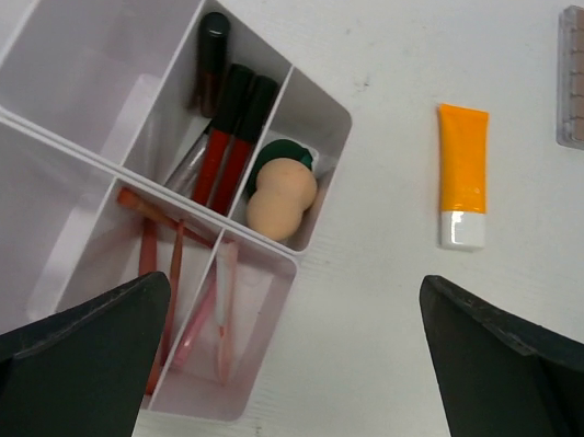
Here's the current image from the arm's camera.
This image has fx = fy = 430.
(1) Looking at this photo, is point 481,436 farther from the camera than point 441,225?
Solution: No
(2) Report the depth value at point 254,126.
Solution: Approx. 25.1 centimetres
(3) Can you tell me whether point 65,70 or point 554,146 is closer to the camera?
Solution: Point 65,70
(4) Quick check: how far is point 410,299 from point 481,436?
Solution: Approx. 23.2 centimetres
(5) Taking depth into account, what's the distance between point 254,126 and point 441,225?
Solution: Approx. 16.9 centimetres
